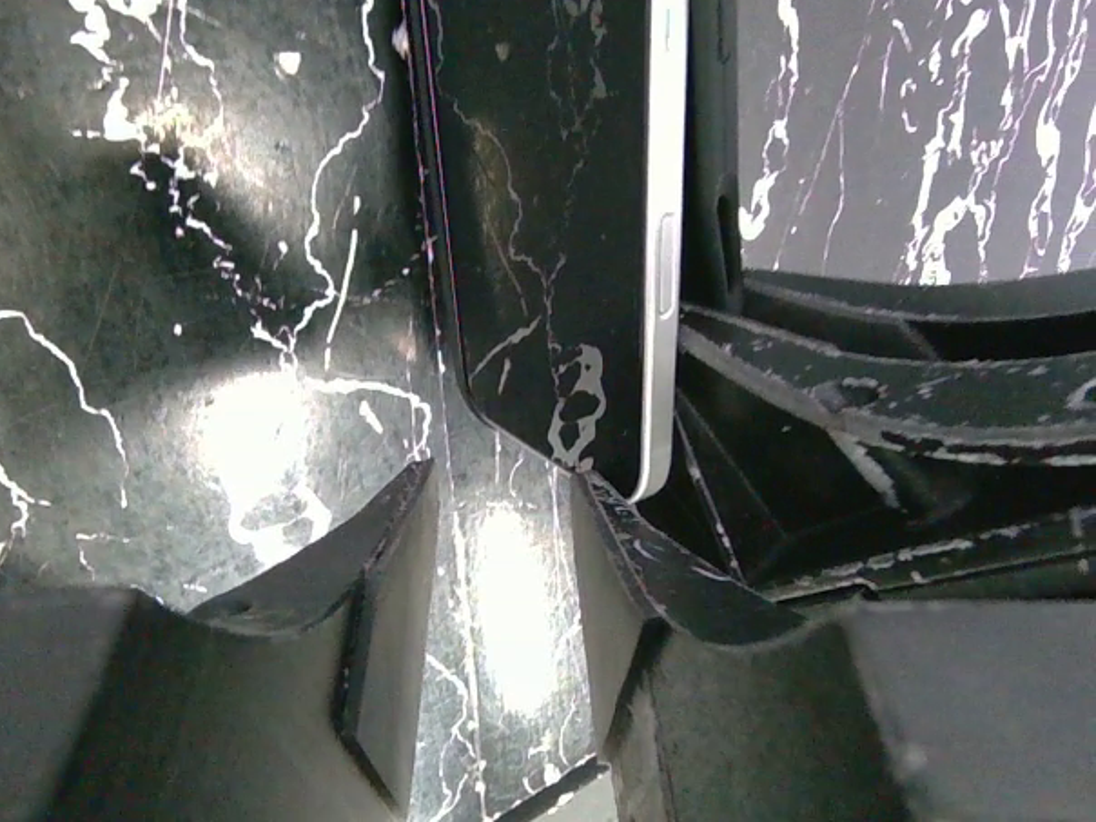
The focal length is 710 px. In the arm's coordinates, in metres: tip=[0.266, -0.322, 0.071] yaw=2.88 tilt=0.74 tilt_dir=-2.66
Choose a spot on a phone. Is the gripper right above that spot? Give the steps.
Phone: at (548, 58)
Where the gripper would land: (391, 395)
Error right in the image ≈ 0.010 m
Error up in the image ≈ 0.082 m
Image right, in the arm's axes = (cos(yaw), sin(yaw)) = (cos(2.88), sin(2.88)) = (-0.966, 0.259)
Image up, in the arm's axes = (-sin(yaw), cos(yaw)) = (-0.259, -0.966)
Move = error right · image right + error up · image up = 0.010 · (-0.966, 0.259) + 0.082 · (-0.259, -0.966) = (-0.031, -0.077) m
Goal = tip + move = (0.266, -0.322) + (-0.031, -0.077) = (0.235, -0.399) m
Length of the move = √((-0.031)² + (-0.077)²) = 0.083 m
Lined up (within 0.02 m)? 0.083 ≥ 0.02, so no
